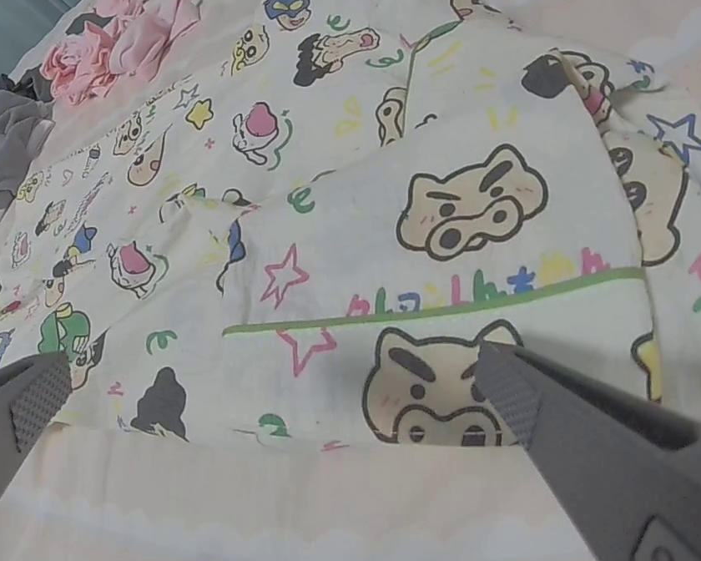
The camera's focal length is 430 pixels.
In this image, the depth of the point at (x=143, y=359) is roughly 22.2 centimetres.
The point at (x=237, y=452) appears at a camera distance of 19.0 centimetres.
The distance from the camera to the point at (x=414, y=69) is 18.5 centimetres.
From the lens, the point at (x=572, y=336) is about 11.7 centimetres away.
